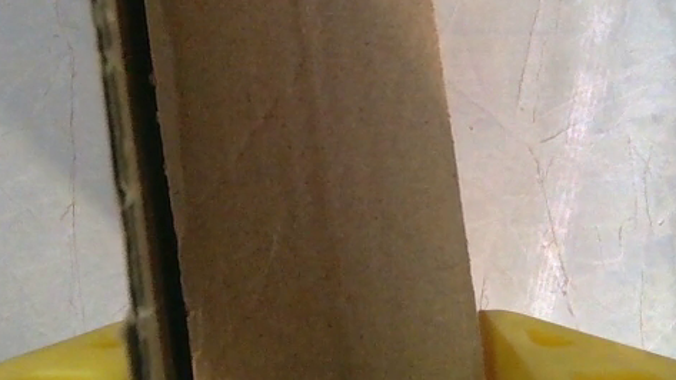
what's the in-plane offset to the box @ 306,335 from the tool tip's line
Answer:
left 3 mm; up 19 mm
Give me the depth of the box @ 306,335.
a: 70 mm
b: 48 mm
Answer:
a: 70 mm
